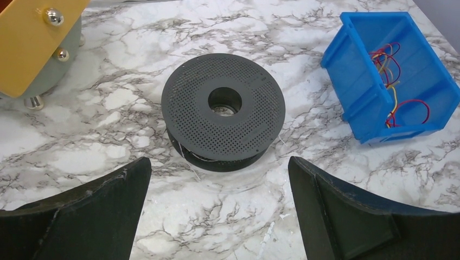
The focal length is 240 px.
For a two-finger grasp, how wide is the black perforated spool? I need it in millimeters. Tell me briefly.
Best guess: 196 mm.

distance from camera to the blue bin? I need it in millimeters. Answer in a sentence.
It's roughly 481 mm from the lens.

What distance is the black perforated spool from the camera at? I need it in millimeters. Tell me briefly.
About 392 mm.

